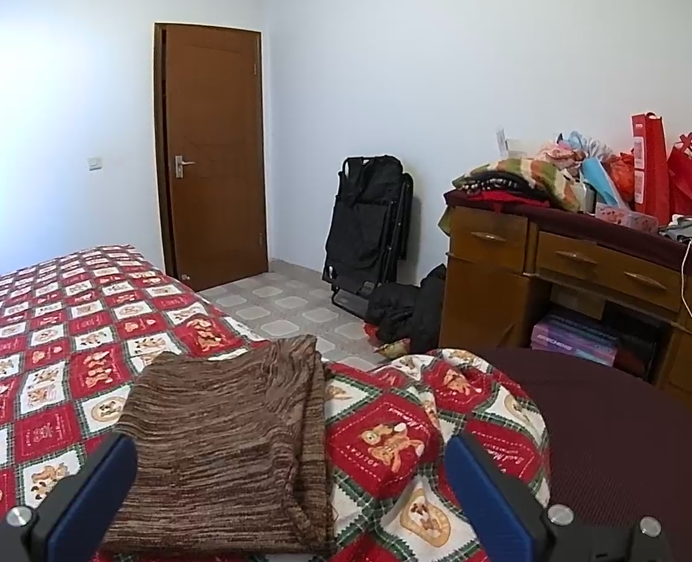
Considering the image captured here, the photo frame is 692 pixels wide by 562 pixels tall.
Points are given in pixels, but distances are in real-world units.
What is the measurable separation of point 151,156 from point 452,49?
187.5cm

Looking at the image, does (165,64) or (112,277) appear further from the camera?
(165,64)

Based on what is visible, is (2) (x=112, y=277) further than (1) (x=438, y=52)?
No

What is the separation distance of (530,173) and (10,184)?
242.9cm

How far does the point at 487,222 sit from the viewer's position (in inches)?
47.07

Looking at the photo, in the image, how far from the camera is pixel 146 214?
2.13 m

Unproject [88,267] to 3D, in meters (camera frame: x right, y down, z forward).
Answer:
(-0.683, -0.060, 0.863)

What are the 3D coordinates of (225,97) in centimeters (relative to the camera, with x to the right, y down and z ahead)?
(-78.2, -131.6, 237.5)

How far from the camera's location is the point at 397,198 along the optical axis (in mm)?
1905

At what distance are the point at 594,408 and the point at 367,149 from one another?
2.03 m

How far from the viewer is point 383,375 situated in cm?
39.0

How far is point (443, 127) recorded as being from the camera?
186.8 cm

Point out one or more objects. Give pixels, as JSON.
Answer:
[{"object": "brown door", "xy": [214, 157]}, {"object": "wooden desk", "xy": [574, 292]}, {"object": "folded black chair", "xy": [369, 218]}, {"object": "dark maroon cushion", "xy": [666, 493]}]

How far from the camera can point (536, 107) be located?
153.8 cm

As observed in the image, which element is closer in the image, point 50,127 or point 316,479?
point 316,479

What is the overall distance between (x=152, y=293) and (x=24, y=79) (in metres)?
1.98

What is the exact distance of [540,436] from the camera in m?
0.30

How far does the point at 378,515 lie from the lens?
0.23 m
